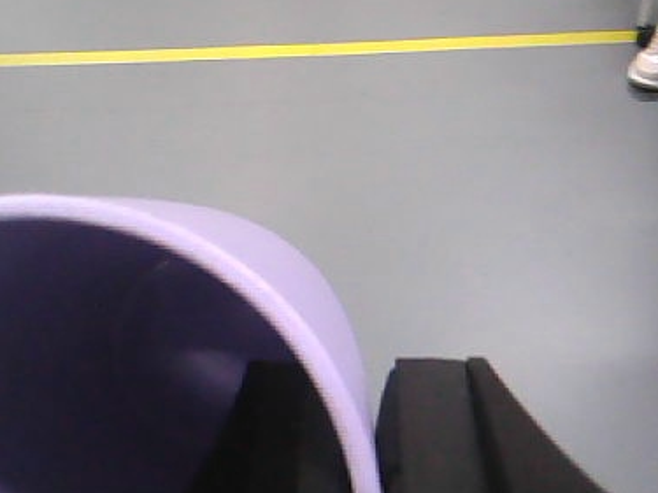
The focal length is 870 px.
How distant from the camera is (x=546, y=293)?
5.221ft

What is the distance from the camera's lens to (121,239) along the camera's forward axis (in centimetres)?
15.6

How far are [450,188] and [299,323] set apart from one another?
5.682 feet

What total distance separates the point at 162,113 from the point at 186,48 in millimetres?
285

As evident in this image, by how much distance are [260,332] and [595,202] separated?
167.7 centimetres

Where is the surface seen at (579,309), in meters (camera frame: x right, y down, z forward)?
(0.453, 0.114, 1.562)

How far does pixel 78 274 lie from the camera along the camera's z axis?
158 millimetres

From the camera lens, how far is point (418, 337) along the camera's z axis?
153.2 cm

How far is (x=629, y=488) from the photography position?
130.8cm

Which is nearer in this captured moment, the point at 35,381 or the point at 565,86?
the point at 35,381

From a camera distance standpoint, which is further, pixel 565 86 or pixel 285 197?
pixel 565 86

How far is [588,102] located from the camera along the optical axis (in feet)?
6.561

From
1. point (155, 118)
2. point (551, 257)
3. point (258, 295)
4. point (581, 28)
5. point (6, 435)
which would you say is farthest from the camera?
point (581, 28)

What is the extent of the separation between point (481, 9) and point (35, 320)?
2308 millimetres

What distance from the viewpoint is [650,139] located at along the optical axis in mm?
1894

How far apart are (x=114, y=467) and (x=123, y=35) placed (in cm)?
224.9

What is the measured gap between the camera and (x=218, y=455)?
98mm

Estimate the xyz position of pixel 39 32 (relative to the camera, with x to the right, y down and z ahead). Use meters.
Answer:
(-0.766, -0.569, 2.302)

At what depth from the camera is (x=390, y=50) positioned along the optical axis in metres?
2.183

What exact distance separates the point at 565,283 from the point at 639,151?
17.63 inches

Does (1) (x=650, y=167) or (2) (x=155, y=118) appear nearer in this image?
(1) (x=650, y=167)

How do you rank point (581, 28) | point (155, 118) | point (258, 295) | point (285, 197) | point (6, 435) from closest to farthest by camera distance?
point (258, 295)
point (6, 435)
point (285, 197)
point (155, 118)
point (581, 28)

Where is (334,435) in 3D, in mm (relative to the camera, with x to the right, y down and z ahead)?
(1, 21, 99)
